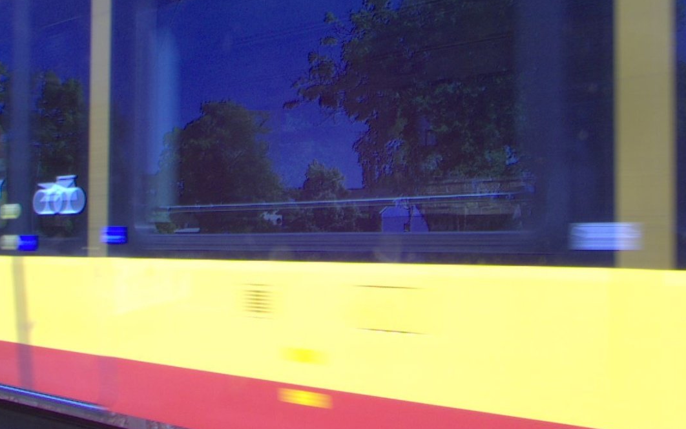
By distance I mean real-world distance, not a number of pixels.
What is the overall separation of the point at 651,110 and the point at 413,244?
89 cm

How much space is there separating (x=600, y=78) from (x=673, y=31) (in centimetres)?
23

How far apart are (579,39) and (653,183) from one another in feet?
1.62

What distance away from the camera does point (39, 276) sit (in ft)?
11.9

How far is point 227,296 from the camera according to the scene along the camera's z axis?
283 centimetres

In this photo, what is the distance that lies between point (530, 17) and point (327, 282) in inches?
47.0

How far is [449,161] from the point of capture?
2.23 meters

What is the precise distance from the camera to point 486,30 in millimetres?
2172

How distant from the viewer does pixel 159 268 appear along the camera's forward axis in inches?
121

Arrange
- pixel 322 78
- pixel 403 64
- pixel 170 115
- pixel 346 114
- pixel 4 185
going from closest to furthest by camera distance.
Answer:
pixel 346 114 → pixel 322 78 → pixel 403 64 → pixel 4 185 → pixel 170 115

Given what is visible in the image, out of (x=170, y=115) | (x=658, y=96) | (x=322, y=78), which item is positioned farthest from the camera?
(x=170, y=115)

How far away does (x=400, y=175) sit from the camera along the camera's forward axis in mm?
2682

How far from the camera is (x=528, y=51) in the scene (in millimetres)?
2165

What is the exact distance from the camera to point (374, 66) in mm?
2414

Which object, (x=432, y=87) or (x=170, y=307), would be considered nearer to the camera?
(x=170, y=307)

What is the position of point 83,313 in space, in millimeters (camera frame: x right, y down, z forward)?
(-1389, 513, 3397)

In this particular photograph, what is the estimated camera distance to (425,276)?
2.32 metres

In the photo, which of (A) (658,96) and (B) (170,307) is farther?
(B) (170,307)

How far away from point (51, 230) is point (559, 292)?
282 cm

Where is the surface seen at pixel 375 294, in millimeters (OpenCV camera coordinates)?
(125, 291, 2402)

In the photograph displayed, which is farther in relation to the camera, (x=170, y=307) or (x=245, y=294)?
(x=170, y=307)

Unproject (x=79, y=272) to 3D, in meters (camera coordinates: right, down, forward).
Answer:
(-1.42, 0.30, 3.42)

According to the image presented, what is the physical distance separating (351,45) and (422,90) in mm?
691
